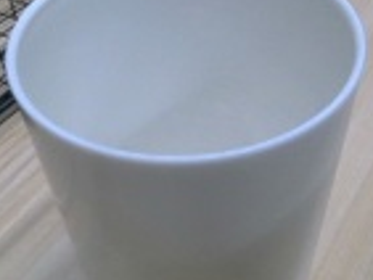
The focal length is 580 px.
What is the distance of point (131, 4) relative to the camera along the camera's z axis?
0.15 m

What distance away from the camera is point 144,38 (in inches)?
6.06

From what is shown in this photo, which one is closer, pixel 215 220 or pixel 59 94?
pixel 215 220

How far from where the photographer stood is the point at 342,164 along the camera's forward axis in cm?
22.4

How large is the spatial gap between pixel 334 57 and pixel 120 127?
0.07 meters

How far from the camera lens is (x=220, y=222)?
106mm

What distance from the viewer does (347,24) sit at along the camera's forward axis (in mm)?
120

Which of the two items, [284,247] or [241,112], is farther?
[241,112]

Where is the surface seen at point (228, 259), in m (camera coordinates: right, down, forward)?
(0.008, 0.024, 0.117)

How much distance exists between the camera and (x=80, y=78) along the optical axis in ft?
0.48

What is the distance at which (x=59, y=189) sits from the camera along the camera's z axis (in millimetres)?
117

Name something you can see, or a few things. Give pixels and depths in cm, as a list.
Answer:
- cup (189, 162): 9.3 cm

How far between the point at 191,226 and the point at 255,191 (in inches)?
0.55

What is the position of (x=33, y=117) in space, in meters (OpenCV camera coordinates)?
(-0.027, -0.004, 0.102)

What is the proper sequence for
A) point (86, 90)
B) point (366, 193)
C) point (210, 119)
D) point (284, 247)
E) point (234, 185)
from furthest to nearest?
point (366, 193) → point (210, 119) → point (86, 90) → point (284, 247) → point (234, 185)

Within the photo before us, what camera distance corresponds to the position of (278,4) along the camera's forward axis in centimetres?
14.0

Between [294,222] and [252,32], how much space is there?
0.06 m

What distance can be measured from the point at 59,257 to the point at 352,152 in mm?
118
